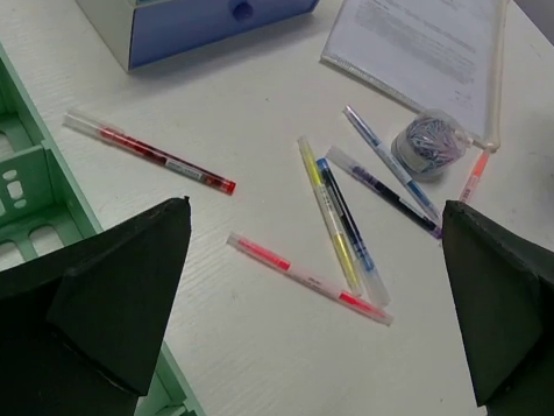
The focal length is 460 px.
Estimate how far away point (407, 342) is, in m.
0.385
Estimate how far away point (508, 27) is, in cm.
69.6
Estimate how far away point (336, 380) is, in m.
0.347
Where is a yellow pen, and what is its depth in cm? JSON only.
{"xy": [329, 219], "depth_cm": 40.3}
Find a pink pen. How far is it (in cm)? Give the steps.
Location: (310, 279)
Opposite edges: (230, 238), (390, 323)
Size in pixels = √((390 - 230)² + (323 - 238)²) = 181 px
Physical size ≈ 15.2 cm
Distance = focal length · physical size / size in pixels = 460 · 15.2 / 181 = 38.6 cm
